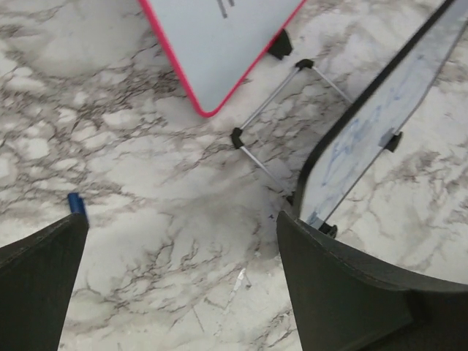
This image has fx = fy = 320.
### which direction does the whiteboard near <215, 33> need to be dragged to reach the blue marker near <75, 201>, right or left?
left

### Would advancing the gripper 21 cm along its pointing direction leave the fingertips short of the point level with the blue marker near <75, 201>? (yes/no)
no

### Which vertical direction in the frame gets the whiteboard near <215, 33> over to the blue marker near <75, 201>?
down

